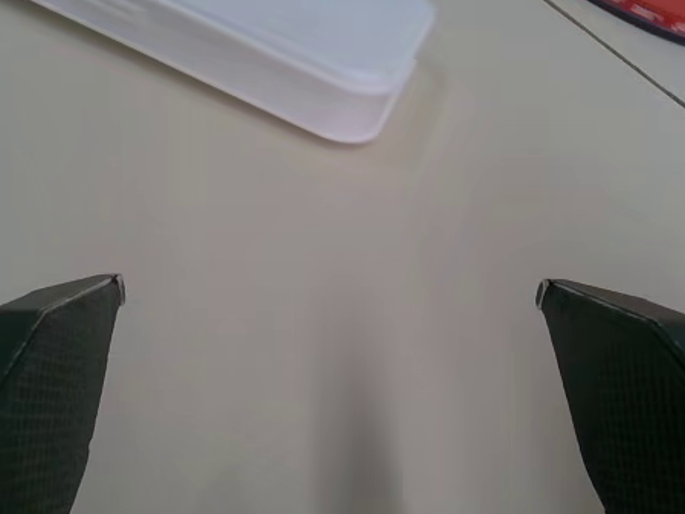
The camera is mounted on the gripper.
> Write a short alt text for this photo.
Gripper above a pale surface
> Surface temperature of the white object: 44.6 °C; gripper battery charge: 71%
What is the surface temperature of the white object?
The surface temperature of the white object is 44.6 °C.
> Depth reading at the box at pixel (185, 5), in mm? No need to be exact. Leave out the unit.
176
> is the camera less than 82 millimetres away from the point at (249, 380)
no
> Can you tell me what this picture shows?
Two dark, textured gripper fingers are open over a pale, smooth surface, with part of a white, round-cornered object at the top and a bit of something red in the top right corner.
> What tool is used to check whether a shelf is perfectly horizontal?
A spirit level
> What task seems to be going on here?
Unclear; the gripper isn't holding anything
